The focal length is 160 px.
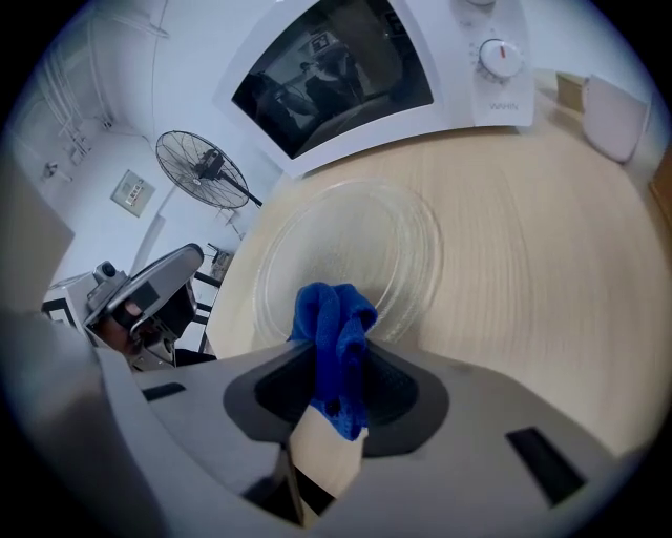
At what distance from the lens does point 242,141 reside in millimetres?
1096

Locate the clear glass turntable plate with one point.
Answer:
(358, 246)

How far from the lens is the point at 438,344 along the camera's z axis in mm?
91

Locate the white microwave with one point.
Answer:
[358, 75]

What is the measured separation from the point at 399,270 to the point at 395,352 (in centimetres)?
6.8

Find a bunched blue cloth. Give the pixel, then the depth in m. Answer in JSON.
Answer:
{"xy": [333, 335], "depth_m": 0.094}

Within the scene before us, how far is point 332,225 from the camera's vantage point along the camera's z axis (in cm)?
20.2

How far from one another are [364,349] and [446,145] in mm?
254

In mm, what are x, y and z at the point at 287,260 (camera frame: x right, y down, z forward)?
(-74, -10, 225)

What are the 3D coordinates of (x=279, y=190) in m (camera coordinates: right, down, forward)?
(-0.164, -0.216, 0.411)

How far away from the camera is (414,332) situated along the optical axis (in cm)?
10.3

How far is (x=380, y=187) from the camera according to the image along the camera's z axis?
18.4 centimetres

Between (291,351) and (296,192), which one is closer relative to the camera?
(291,351)

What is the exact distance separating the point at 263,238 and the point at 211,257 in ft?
8.244

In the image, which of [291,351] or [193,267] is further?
[193,267]

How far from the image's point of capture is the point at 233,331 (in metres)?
0.236

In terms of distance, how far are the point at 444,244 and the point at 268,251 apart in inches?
10.01

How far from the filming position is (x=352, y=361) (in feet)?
0.285

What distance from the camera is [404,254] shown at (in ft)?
0.433

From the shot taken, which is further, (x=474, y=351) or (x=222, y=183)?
(x=222, y=183)
